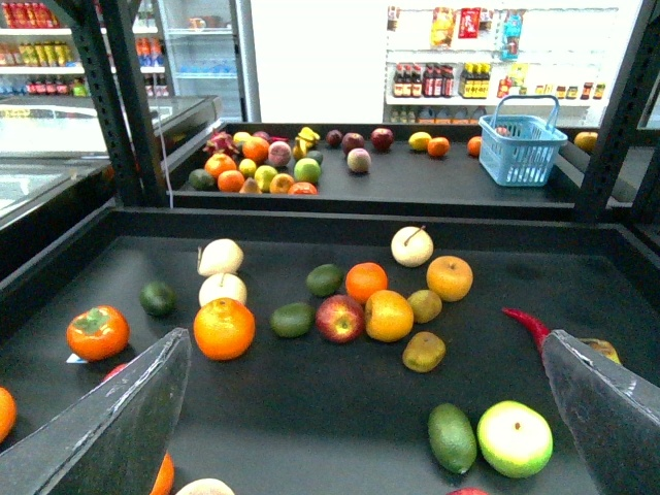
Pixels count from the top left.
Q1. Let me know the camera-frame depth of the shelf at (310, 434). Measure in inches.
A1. About 21.6in from the camera.

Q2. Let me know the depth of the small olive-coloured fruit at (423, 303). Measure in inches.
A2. About 28.7in from the camera.

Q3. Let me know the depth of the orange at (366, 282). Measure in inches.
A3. About 29.1in from the camera.

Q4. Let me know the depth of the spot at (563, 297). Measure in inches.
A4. About 31.4in from the camera.

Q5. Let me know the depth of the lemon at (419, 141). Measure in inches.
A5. About 63.8in from the camera.

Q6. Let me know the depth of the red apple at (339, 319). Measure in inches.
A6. About 26.0in from the camera.

